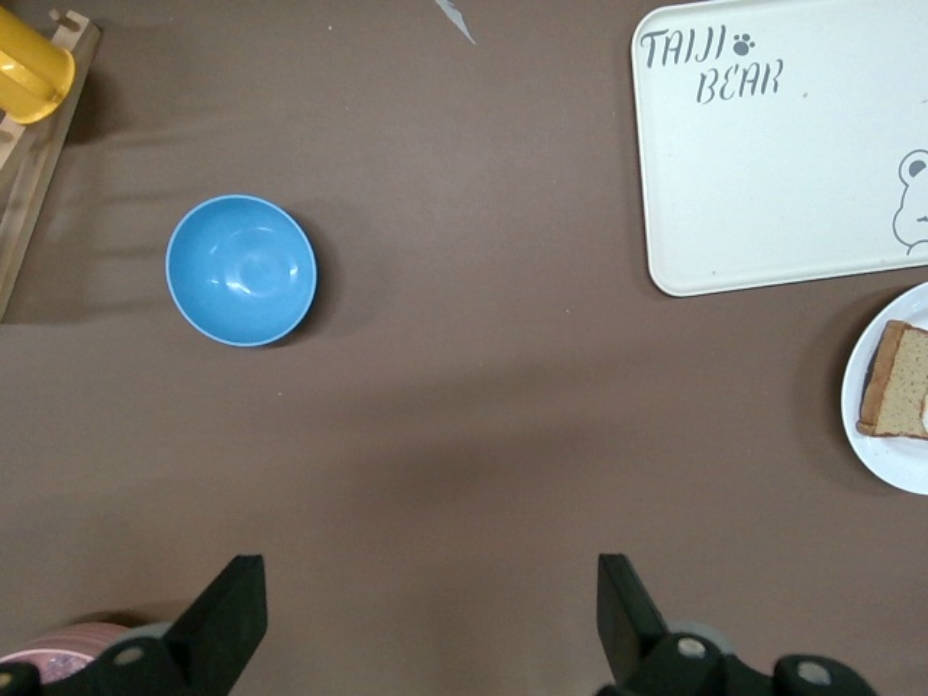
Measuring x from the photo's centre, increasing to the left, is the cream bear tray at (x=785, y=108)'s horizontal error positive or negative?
Negative
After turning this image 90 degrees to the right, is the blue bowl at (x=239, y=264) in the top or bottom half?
Top
